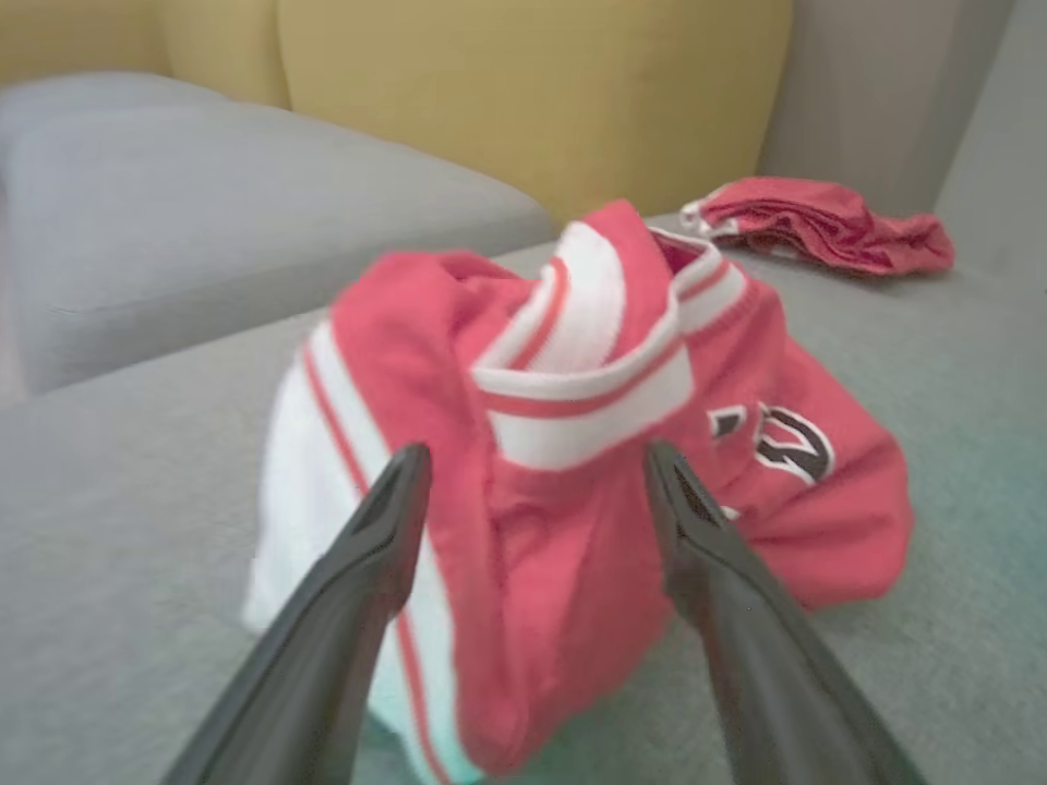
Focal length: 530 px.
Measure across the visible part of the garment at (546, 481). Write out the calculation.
True span ≈ 10.4 cm
Edge pixels: (437, 253), (634, 664)
Span in pixels = sqrt((634 - 437)^2 + (664 - 253)^2) = 456 px
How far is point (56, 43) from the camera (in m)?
1.81
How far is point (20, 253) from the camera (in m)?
0.49
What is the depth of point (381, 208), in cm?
55.5
